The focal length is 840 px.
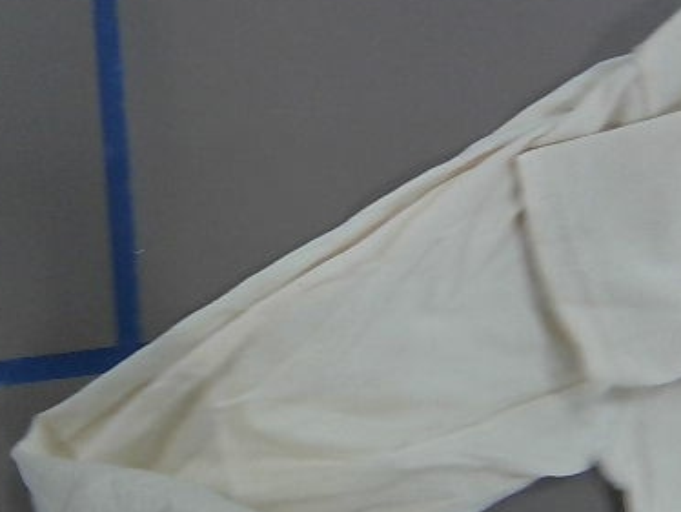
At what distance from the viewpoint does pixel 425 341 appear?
1.028ft

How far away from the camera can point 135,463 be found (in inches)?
11.92

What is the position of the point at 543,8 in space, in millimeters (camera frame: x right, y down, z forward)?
(83, -101, 338)

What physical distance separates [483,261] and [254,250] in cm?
9.0

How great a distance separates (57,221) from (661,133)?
0.240m

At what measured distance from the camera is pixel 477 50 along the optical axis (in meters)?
0.339

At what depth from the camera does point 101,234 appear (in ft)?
1.113

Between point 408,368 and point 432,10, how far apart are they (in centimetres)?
14.5

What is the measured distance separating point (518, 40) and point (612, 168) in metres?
0.065

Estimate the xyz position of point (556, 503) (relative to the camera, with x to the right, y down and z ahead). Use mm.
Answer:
(83, 95, 323)

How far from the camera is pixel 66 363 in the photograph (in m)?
0.335

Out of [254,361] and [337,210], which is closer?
[254,361]

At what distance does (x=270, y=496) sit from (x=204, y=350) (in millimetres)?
57

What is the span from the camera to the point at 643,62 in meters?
0.327

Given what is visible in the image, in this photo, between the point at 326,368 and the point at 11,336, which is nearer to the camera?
the point at 326,368

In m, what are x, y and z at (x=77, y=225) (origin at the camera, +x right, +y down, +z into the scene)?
(-0.104, -0.012, 0.340)

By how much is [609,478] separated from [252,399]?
13.8 centimetres

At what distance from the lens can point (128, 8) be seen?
1.133 feet

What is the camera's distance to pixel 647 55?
0.328 metres

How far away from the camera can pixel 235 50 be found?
0.343 m
